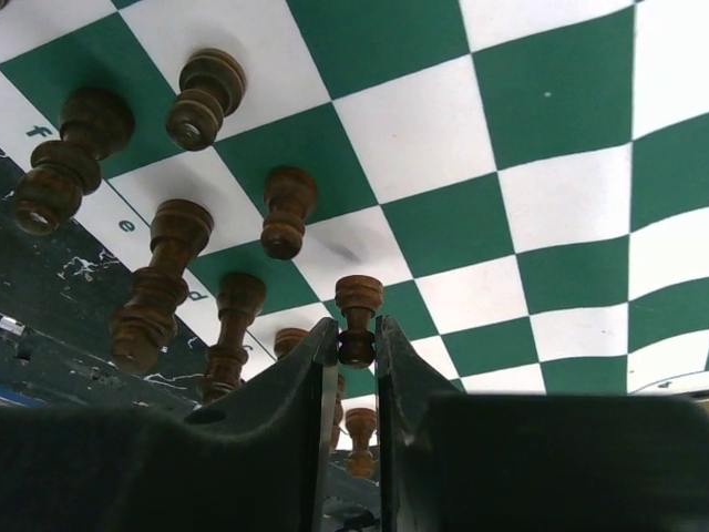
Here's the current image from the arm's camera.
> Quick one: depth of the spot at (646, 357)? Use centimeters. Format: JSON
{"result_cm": 20.8}
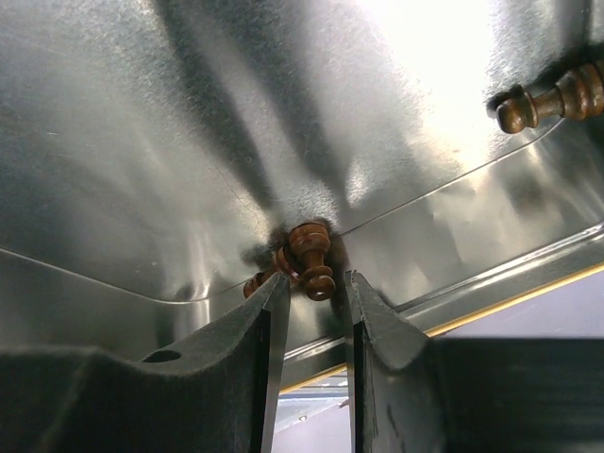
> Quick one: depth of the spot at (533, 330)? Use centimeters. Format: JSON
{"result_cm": 31.0}
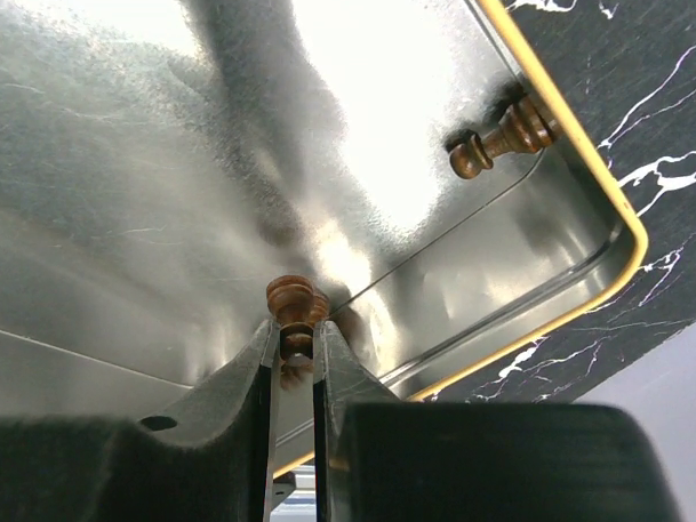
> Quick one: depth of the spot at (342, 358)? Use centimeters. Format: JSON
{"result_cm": 10.7}
